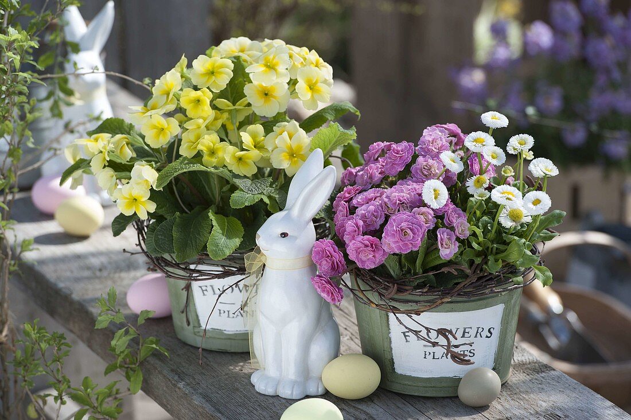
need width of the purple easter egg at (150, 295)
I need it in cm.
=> Roughly 4.6 centimeters.
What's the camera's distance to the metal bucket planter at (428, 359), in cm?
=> Roughly 98.3 centimeters.
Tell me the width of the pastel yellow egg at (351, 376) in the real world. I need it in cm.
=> Roughly 3.9 centimeters.
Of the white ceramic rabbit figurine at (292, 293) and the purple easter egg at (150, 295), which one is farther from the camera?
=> The purple easter egg.
